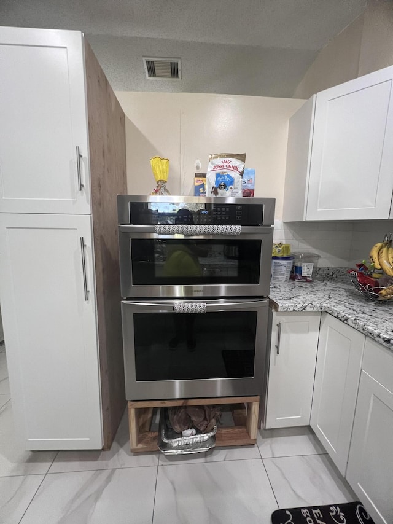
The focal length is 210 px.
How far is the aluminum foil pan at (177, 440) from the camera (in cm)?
115.3
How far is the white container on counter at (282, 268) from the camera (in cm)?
148.5
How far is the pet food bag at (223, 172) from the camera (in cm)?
114.0
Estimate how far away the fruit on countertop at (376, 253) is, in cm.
117.4
